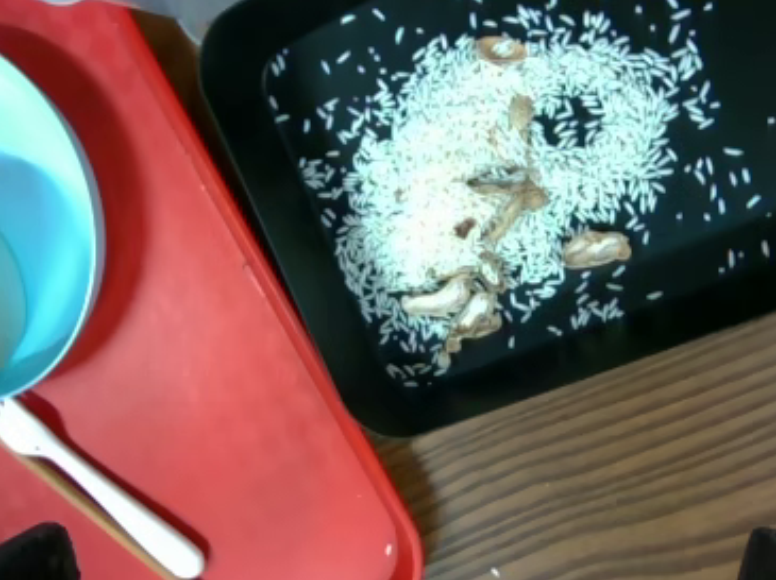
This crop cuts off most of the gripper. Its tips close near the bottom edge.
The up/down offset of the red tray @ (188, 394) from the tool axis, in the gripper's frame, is 11.5 centimeters down.
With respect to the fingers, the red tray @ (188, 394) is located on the left.
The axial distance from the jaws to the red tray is 22.7 centimeters.
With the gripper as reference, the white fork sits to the left.
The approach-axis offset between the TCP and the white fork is 23.3 centimeters.
